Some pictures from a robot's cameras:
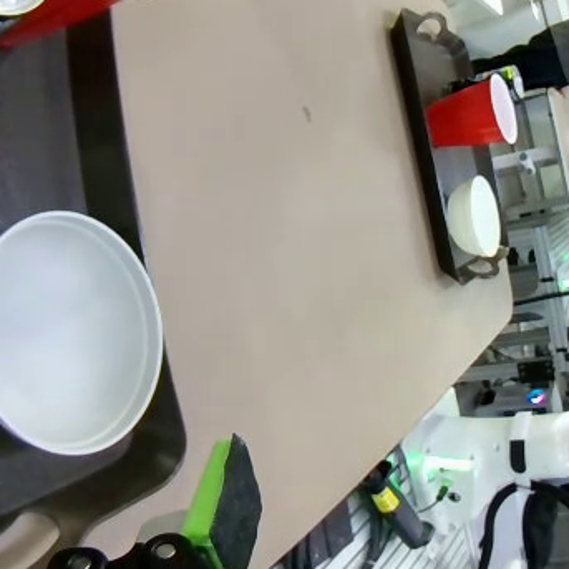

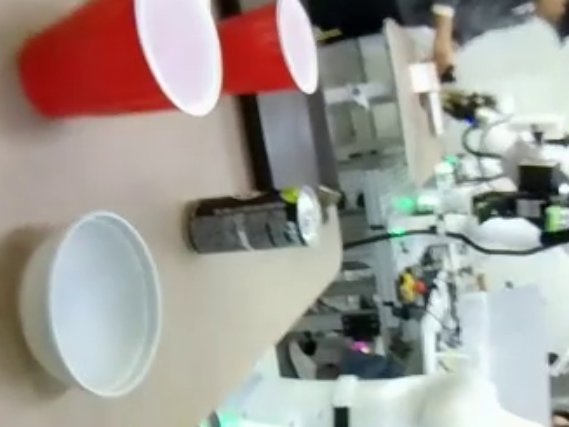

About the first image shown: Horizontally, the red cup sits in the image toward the right.
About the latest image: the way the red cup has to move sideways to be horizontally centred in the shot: right.
